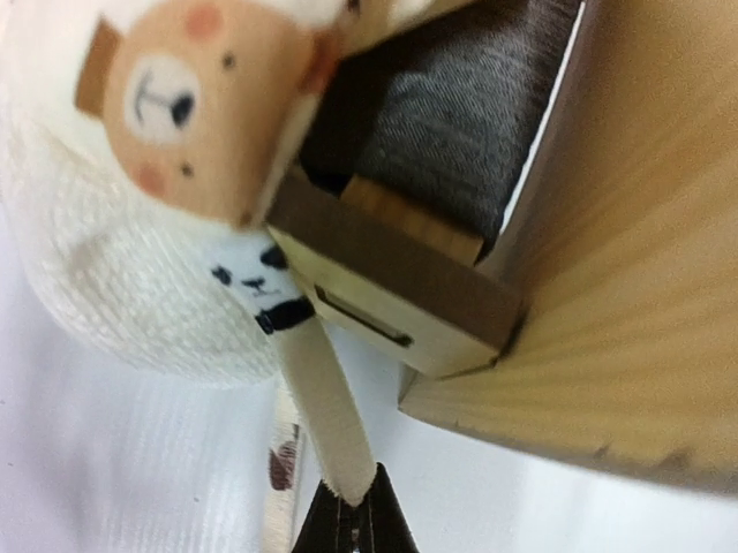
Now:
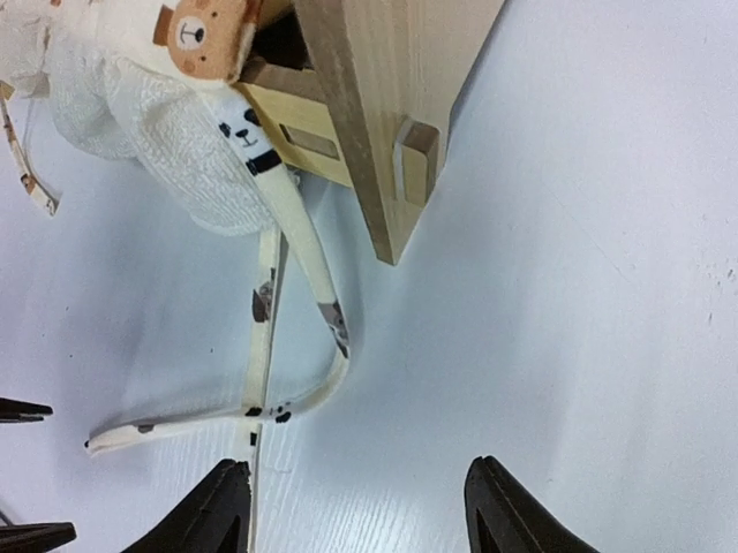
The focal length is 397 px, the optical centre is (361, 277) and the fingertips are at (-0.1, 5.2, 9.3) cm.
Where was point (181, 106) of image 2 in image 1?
[138, 232]
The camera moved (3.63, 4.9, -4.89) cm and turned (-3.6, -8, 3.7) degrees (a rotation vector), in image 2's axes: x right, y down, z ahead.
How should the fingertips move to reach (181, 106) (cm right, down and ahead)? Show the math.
Match in image 1: (138, 232)
Lens distortion: too large to triangulate
Depth by eye ≈ 10.7 cm
Right of the camera ≈ -5.6 cm
Down from the camera ≈ -5.3 cm
From the fingertips = (right, down, depth) - fingertips = (-5.6, -5.3, 10.7) - (-0.1, 5.2, 9.3) = (-5.5, -10.5, 1.4) cm
Between the fingers? no
